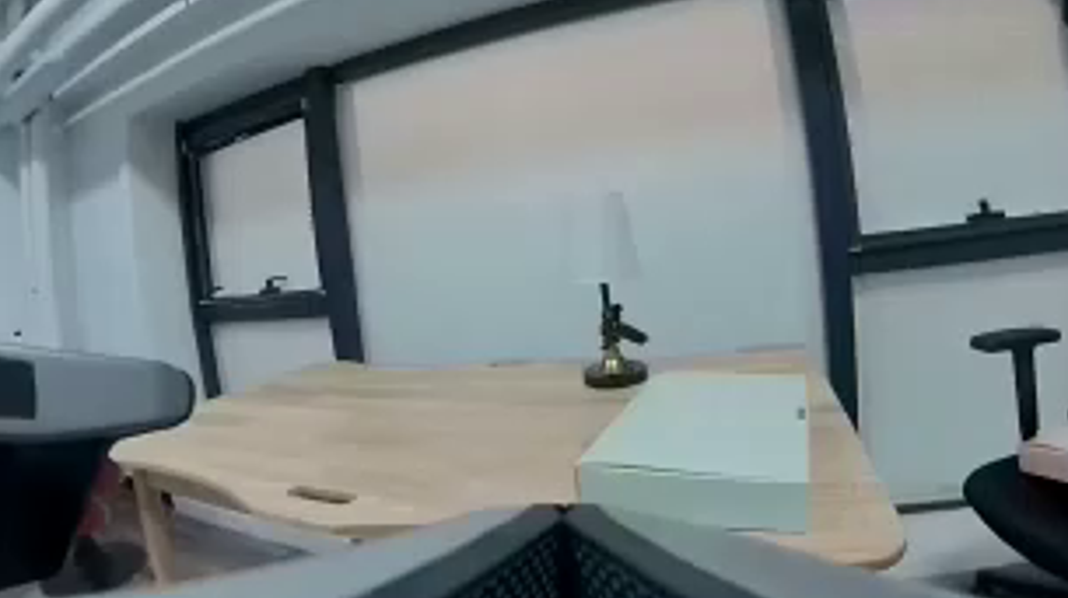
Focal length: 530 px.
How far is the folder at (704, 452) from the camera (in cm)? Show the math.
Real size ~ 23.0 cm
Endpoints: (586, 452), (807, 452)
Size in the image = 807 - 586 = 221 px
Distance from the camera = focal length * real size / size in the image = 530 * 23.0 / 221 = 55.2 cm
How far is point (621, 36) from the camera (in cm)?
149.8
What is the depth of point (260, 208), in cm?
197.8
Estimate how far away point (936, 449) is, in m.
1.305
